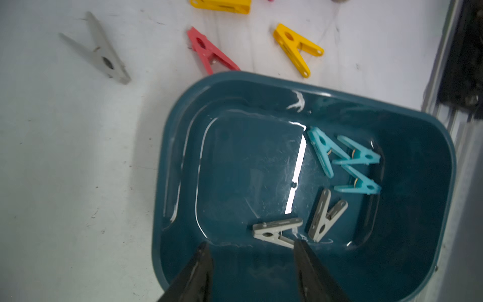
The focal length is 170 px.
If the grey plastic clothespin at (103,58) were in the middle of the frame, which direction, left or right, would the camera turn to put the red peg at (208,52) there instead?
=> Right
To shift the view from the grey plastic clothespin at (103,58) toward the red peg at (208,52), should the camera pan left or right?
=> Right
